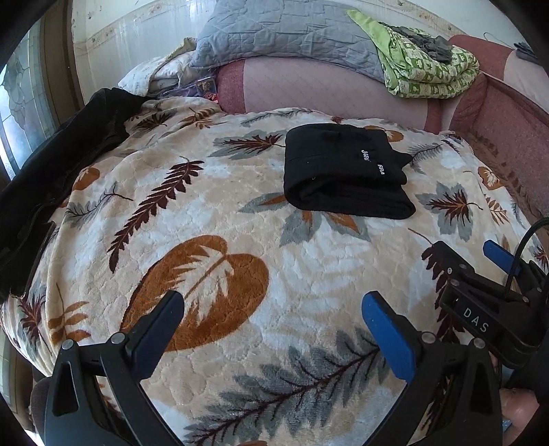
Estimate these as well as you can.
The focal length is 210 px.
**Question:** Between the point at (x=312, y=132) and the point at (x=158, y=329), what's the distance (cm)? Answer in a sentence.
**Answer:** The segment joining the point at (x=312, y=132) and the point at (x=158, y=329) has a length of 30.3 cm.

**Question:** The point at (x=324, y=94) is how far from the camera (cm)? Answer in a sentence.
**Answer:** The estimated depth of the point at (x=324, y=94) from the camera is 51.1 cm.

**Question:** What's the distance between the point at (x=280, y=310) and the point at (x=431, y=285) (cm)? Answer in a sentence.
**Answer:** A string stretched from the point at (x=280, y=310) to the point at (x=431, y=285) would measure 15.8 cm.

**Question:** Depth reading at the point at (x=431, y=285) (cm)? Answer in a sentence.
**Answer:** The distance from the camera to the point at (x=431, y=285) is 16.9 cm.

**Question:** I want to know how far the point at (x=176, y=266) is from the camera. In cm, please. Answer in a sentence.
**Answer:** The depth of the point at (x=176, y=266) is 18.9 cm.

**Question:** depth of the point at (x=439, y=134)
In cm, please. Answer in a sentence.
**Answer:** The point at (x=439, y=134) lies at roughly 53.6 cm from the camera.

